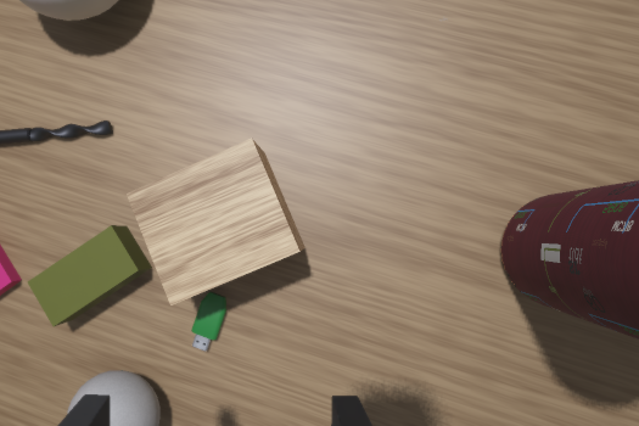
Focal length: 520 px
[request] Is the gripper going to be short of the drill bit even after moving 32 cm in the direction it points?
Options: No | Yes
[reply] No
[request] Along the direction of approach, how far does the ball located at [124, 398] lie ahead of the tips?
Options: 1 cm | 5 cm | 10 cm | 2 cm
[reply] 10 cm
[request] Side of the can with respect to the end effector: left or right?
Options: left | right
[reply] right
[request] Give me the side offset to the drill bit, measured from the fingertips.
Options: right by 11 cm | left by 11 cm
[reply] left by 11 cm
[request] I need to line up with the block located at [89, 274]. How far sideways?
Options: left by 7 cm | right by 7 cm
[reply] left by 7 cm
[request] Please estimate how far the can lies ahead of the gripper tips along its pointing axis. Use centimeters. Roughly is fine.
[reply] 3 cm
